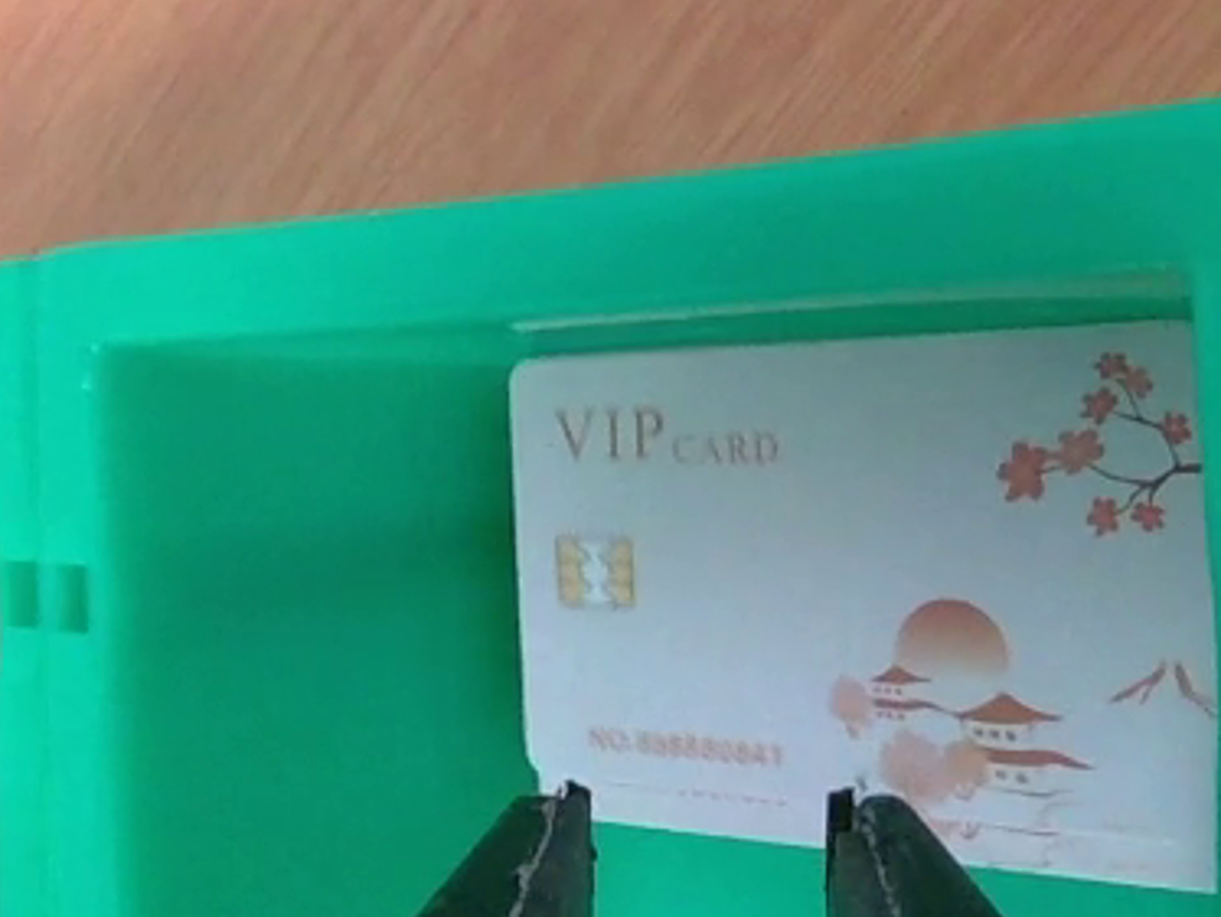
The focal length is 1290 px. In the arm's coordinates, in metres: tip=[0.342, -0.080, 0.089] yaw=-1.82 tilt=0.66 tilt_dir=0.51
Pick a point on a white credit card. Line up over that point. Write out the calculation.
White credit card: pixel (899, 566)
Spot straight below the gripper: (938, 719)
Error right in the picture ≈ -0.004 m
Error up in the picture ≈ 0.016 m
Picture right, in the arm's axes = (cos(yaw), sin(yaw)) = (cos(-1.82), sin(-1.82)) = (-0.247, -0.969)
Picture up, in the arm's axes = (-sin(yaw), cos(yaw)) = (0.969, -0.247)
Move = error right × picture right + error up × picture up = -0.004 × (-0.247, -0.969) + 0.016 × (0.969, -0.247) = (0.016, 0.000) m
Target = tip + move = (0.342, -0.080) + (0.016, 0.000) = (0.358, -0.080) m
Distance to move = √(0.016² + 0.000²) = 0.016 m
Lined up before moving (within 0.02 m)? 0.016 < 0.02, so yes
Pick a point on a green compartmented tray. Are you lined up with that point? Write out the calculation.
Green compartmented tray: pixel (239, 735)
Spot straight below the gripper: (938, 719)
Error right in the picture ≈ -0.063 m
Error up in the picture ≈ -0.001 m
Picture right, in the arm's axes = (cos(yaw), sin(yaw)) = (cos(-1.82), sin(-1.82)) = (-0.247, -0.969)
Picture up, in the arm's axes = (-sin(yaw), cos(yaw)) = (0.969, -0.247)
Move = error right × picture right + error up × picture up = -0.063 × (-0.247, -0.969) + (-0.001) × (0.969, -0.247) = (0.015, 0.061) m
Target = tip + move = (0.342, -0.080) + (0.015, 0.061) = (0.357, -0.019) m
Distance to move = √(0.015² + 0.061²) = 0.063 m
Lined up (within 0.02 m)? 0.063 ≥ 0.02, so no
